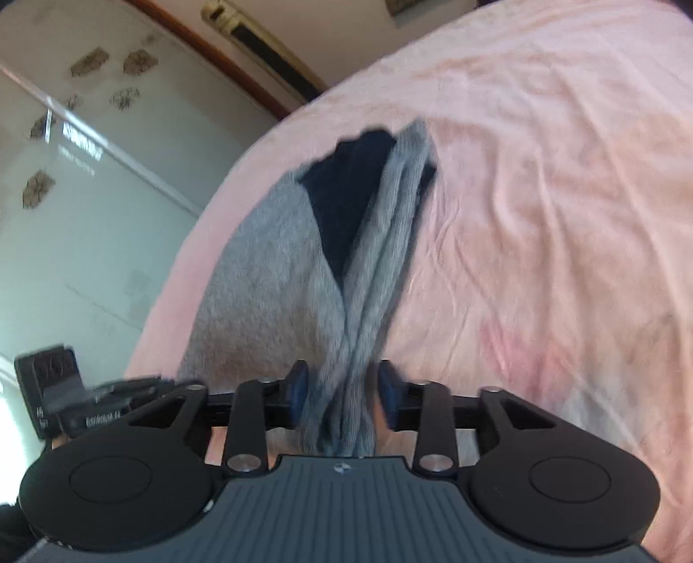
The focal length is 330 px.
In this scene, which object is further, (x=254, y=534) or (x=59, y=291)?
(x=59, y=291)

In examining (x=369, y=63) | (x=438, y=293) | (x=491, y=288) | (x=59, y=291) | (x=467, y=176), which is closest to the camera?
(x=491, y=288)

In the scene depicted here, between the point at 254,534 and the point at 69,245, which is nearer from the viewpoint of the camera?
the point at 254,534

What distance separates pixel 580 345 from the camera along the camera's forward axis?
10.5cm

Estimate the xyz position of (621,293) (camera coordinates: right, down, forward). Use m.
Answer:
(0.113, 0.004, 0.099)

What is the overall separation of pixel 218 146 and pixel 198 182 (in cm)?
22.5

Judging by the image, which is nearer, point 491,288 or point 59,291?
point 491,288

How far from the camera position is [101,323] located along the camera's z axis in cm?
75.0

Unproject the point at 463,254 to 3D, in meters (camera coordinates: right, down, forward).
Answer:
(0.065, -0.015, 0.174)

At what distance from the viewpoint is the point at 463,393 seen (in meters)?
0.134

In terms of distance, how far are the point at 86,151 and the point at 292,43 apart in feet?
3.146

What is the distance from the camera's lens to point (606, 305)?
10.3 centimetres

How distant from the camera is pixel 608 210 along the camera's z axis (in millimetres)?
118

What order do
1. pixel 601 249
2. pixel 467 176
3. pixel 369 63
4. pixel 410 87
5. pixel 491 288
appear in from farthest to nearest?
pixel 369 63, pixel 410 87, pixel 467 176, pixel 491 288, pixel 601 249

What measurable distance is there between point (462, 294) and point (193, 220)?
3.609 feet

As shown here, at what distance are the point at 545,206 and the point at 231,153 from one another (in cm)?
137.6

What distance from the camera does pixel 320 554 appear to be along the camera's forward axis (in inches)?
1.32

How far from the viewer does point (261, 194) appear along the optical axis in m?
0.510

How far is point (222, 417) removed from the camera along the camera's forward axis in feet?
0.278

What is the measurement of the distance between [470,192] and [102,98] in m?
1.336

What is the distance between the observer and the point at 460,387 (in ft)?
0.448

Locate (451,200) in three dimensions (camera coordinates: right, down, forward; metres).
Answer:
(0.069, -0.053, 0.203)

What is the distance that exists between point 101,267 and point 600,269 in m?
1.072
